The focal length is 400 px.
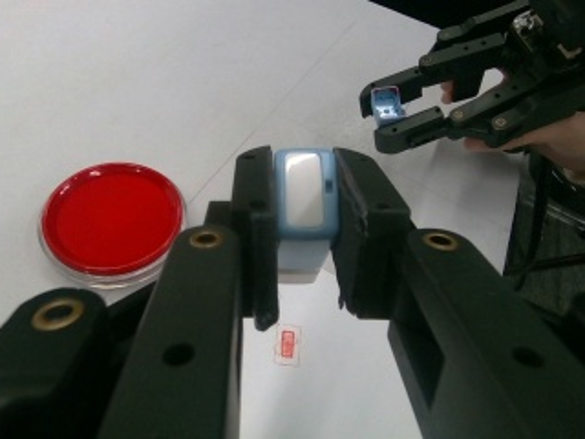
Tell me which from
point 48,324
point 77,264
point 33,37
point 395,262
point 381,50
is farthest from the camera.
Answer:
point 381,50

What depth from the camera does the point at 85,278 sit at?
0.663 ft

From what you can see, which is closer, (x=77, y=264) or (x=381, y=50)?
(x=77, y=264)

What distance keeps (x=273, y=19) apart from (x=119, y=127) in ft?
0.692

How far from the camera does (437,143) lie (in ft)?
1.096

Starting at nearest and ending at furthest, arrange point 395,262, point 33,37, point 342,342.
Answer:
point 395,262
point 342,342
point 33,37

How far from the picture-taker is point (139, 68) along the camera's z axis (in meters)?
0.314

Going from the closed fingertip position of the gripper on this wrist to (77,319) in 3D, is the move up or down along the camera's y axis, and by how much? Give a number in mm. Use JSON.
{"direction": "down", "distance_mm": 20}

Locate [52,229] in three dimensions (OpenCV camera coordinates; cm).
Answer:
(-12.9, 0.5, 20.6)

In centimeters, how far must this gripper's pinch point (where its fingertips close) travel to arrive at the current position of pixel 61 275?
16.3

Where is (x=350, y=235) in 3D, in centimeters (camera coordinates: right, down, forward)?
(1.3, 0.4, 9.4)

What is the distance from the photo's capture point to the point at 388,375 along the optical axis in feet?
0.703

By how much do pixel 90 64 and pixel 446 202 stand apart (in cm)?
29.4

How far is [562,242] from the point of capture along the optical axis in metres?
1.303

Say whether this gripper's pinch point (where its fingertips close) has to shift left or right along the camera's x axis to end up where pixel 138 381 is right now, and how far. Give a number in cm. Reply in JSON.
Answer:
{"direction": "left", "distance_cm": 1.9}

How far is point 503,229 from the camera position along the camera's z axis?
0.960ft

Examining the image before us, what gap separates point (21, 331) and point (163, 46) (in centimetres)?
33.3

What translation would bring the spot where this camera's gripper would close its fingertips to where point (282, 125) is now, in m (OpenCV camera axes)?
(-0.008, -0.069, 0.202)

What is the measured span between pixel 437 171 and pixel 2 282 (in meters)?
0.298

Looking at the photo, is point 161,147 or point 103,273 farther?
point 161,147

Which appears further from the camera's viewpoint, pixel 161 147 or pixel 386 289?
pixel 161 147

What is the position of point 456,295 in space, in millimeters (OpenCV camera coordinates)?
(26, 12, 65)

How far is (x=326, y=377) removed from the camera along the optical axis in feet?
0.679

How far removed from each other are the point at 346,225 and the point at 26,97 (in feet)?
0.924

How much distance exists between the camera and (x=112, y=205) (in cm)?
22.4

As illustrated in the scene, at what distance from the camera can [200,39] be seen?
0.353 metres

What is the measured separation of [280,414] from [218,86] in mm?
246
